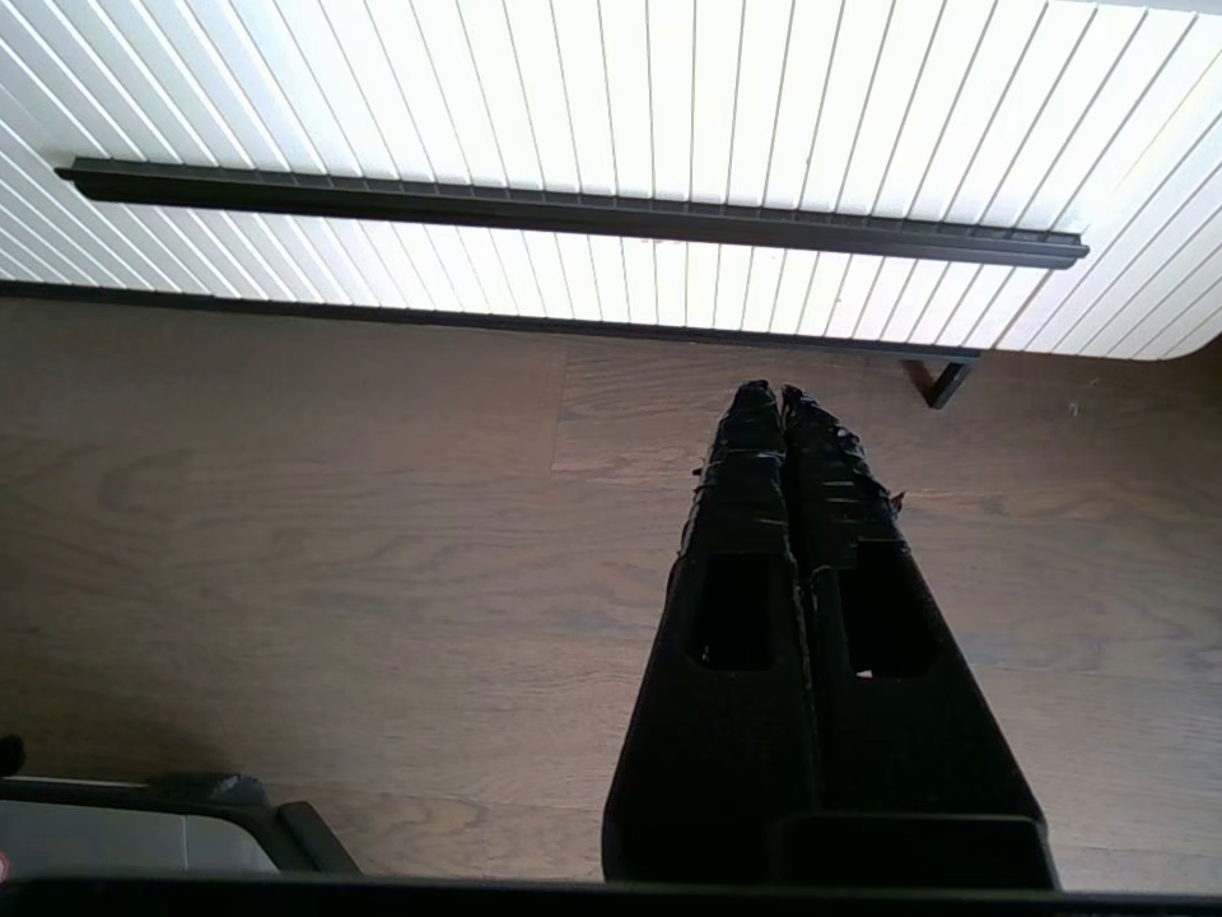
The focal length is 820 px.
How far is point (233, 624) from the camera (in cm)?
66.3
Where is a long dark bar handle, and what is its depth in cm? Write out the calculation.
Pixel: (573, 214)
Opposite edges: (61, 177), (1088, 252)
Size in the image = sqrt((1088 - 61)**2 + (252 - 177)**2) = 1030 px
Actual size ~ 57.9 cm
Distance = focal length * actual size / size in the image = 820 * 57.9 / 1030 = 46.1 cm
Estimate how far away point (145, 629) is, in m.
0.66
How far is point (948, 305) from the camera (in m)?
0.55
